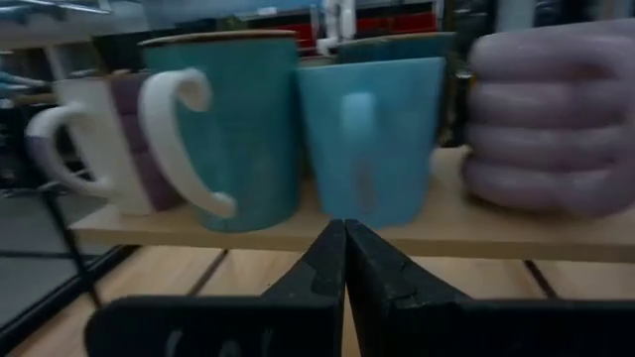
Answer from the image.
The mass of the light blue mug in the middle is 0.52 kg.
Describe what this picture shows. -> A dark gripper points towards a wooden shelf holding several mugs in teal, light blue, purple and white, with a blurry background behind them.
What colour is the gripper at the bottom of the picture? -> The gripper is black.
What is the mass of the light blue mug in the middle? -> The light blue mug has a mass of 0.52 kg.
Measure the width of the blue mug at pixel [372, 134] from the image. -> 78 mm
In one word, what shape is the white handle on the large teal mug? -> Curved
